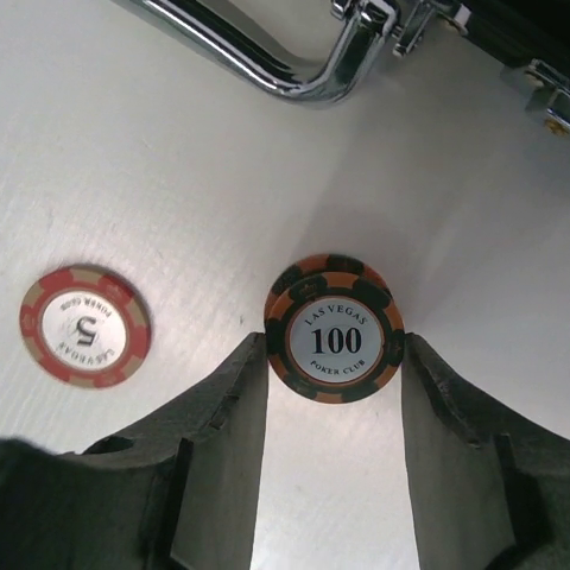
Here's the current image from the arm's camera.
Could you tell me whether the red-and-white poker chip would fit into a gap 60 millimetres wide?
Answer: Yes.
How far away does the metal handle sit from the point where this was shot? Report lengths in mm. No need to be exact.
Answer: 129 millimetres.
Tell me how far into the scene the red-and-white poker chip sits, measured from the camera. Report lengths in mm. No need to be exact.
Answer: 158 millimetres.
